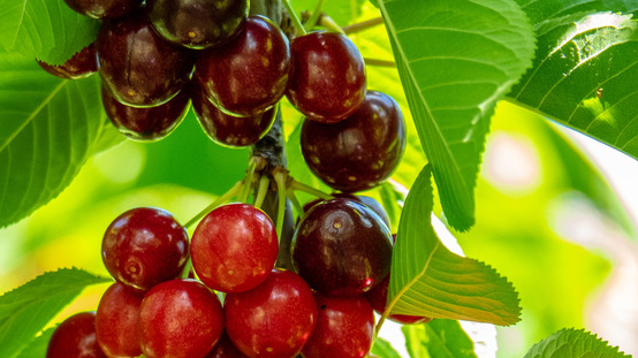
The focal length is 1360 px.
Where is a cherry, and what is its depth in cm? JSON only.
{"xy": [357, 145], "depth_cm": 29.6}
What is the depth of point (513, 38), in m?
0.265
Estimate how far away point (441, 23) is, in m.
0.273
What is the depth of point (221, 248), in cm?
27.6
